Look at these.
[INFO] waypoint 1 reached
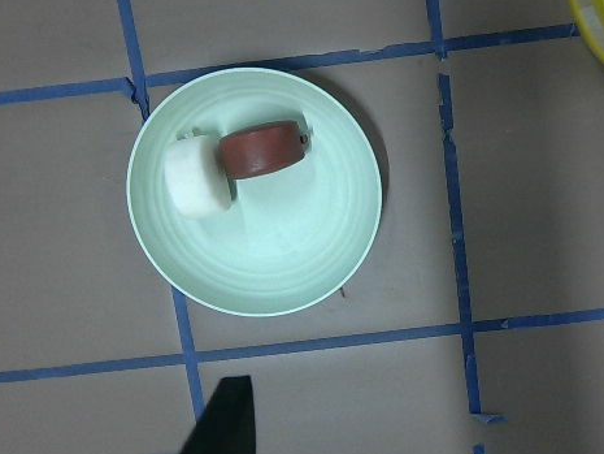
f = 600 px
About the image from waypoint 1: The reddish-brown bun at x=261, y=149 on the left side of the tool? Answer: Yes.
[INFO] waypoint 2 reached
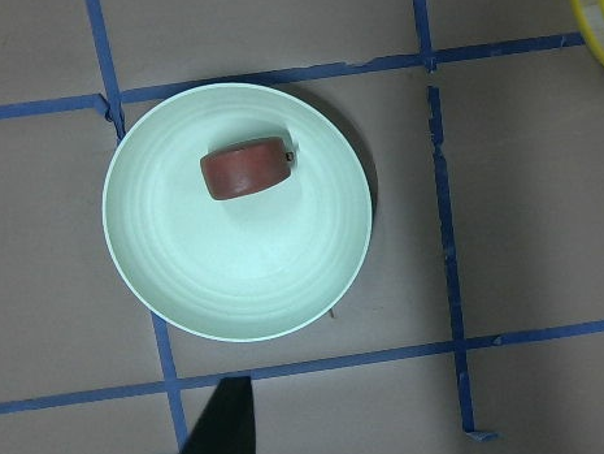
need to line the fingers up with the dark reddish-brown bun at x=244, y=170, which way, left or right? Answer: Left.
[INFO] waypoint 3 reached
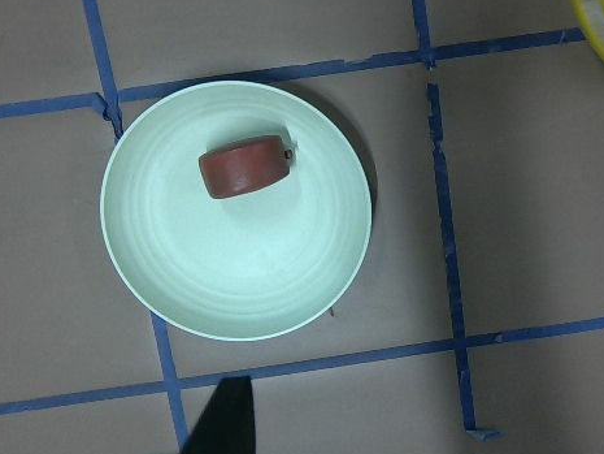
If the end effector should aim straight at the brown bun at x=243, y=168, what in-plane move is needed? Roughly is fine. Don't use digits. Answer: Left eleven centimetres; up three centimetres.
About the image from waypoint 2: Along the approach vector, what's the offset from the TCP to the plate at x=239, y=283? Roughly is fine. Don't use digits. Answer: Thirty-two centimetres.
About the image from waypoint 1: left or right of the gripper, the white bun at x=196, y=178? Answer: Left.
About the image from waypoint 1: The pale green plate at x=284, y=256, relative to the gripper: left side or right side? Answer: Left.
